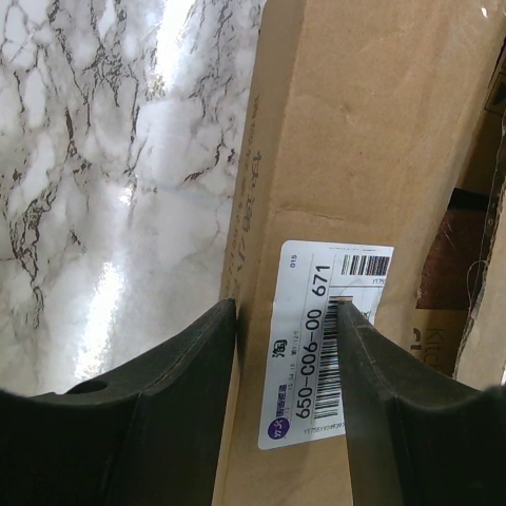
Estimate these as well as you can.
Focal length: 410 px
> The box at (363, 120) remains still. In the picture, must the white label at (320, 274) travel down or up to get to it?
Up.
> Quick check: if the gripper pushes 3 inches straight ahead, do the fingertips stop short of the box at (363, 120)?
No.
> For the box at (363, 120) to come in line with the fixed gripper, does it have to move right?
No.
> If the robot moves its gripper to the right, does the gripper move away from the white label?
No.
